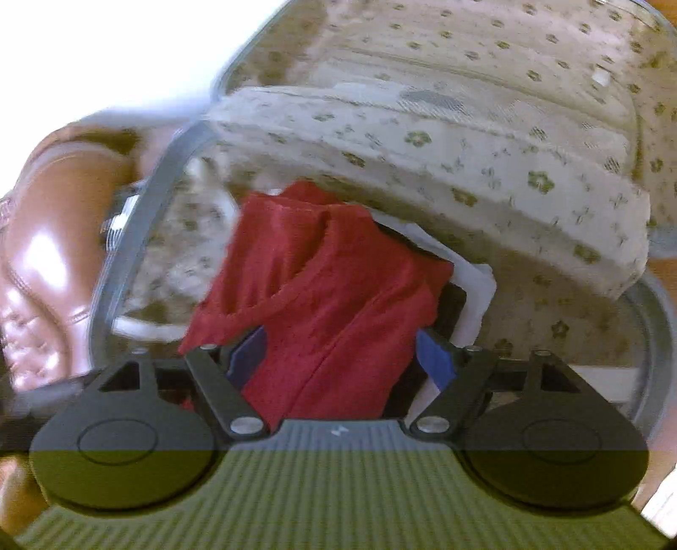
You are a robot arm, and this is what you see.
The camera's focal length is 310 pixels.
In this image, the depth of the surface at (x=334, y=461) is roughly 5.0 cm.
The actual distance between the surface at (x=334, y=461) and the surface at (x=232, y=306) is close to 18.7 cm.
For the surface at (x=461, y=45) versus the surface at (x=512, y=432), closer to the camera is the surface at (x=512, y=432).
From the lens, the surface at (x=232, y=306) is about 22.0 cm away.
Measured in 3D, the distance from the surface at (x=334, y=26) to the surface at (x=378, y=9) is 7.4 cm.
The surface at (x=461, y=45) lies at a distance from the surface at (x=512, y=432) of about 42.6 cm.
Measured from the camera, the surface at (x=378, y=9) is 33.4 cm away.
